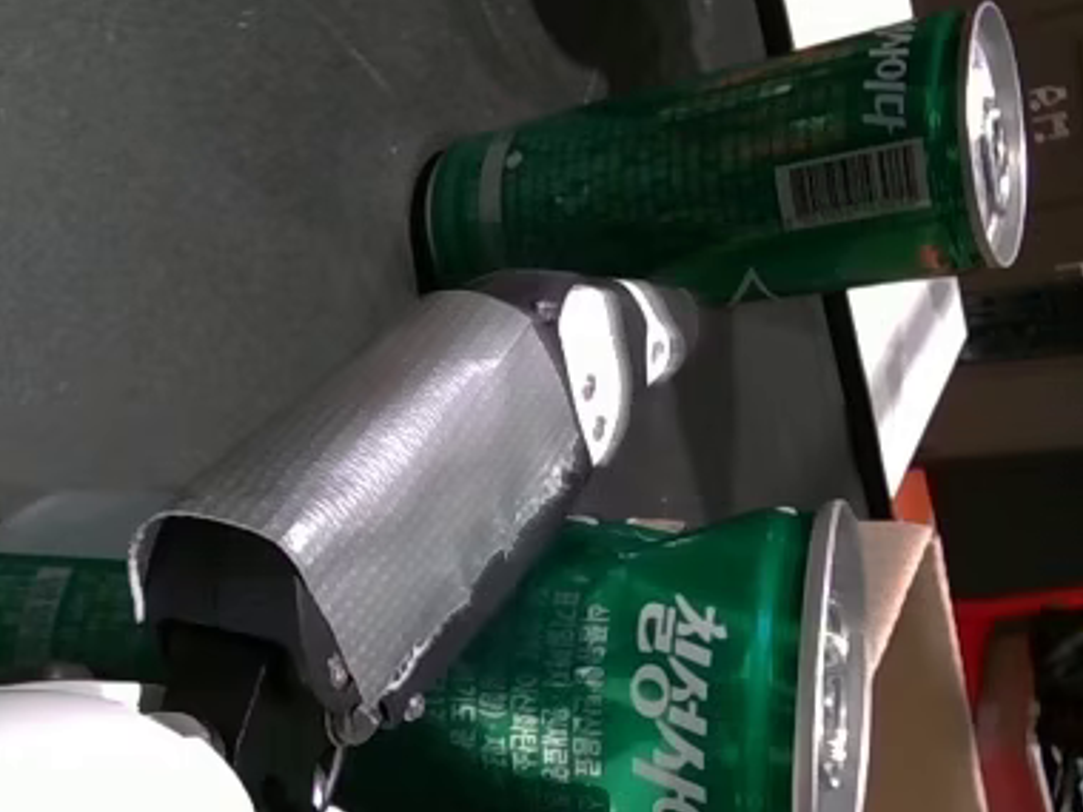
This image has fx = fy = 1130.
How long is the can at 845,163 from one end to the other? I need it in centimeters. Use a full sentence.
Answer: The estimate for the length of the can at 845,163 is 13.2 cm.
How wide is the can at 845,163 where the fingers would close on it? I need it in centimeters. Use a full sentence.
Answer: The estimated width of the can at 845,163 is 4.7 cm.
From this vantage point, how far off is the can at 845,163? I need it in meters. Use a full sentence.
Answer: The z-distance from the camera to the can at 845,163 is 0.210 m.
